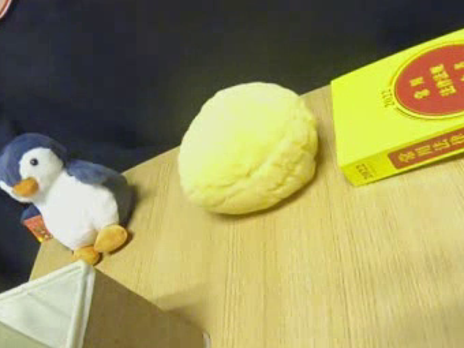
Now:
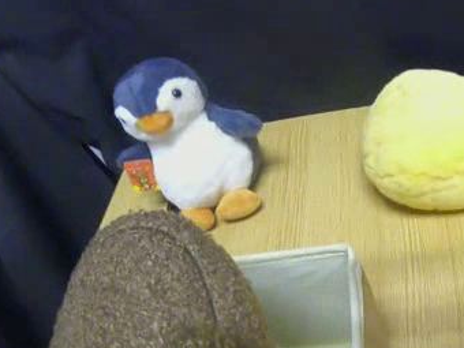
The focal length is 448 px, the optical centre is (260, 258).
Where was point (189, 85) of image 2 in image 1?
[43, 153]
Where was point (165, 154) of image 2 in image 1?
[47, 209]
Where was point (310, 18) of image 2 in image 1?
[155, 63]
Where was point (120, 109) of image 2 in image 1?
[1, 182]
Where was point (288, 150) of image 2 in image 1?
[156, 183]
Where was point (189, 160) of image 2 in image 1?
[64, 210]
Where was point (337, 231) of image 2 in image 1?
[178, 247]
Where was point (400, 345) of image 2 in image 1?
[216, 345]
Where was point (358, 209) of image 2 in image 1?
[197, 224]
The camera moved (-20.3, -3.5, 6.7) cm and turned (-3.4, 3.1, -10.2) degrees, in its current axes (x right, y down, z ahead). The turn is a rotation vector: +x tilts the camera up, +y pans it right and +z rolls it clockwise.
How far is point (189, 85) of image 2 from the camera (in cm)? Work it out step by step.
In image 1: (43, 153)
Lens distortion: too large to triangulate
Estimated depth ≈ 43.2 cm
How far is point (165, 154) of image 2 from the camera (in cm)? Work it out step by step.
In image 1: (47, 209)
Lens distortion: too large to triangulate
Estimated depth ≈ 48.4 cm
